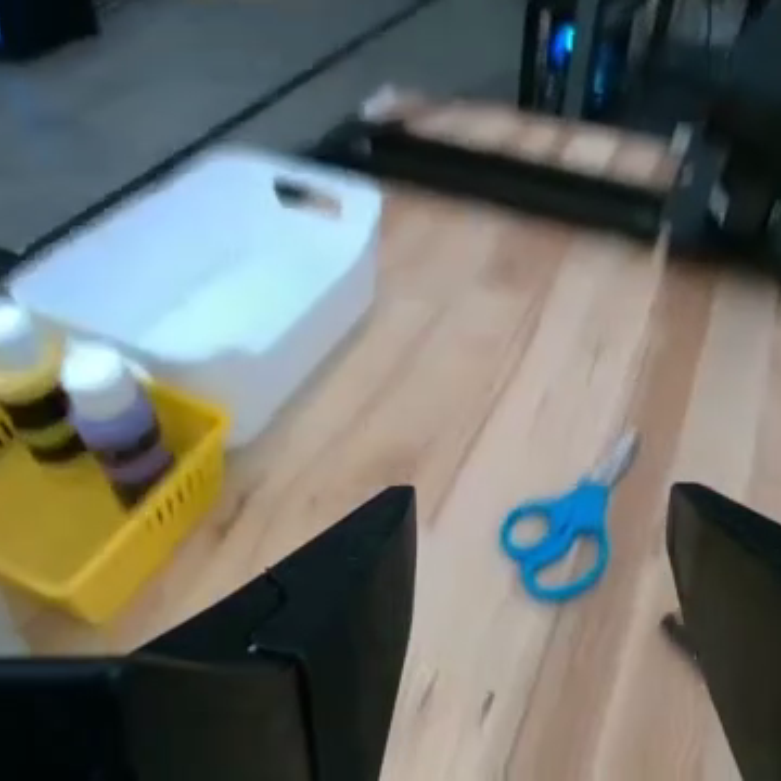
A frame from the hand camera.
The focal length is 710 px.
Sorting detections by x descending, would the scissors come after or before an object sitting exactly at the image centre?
before

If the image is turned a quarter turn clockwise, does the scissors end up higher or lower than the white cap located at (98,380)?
lower

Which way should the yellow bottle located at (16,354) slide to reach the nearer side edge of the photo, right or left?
left

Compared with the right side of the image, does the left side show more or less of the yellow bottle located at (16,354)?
more

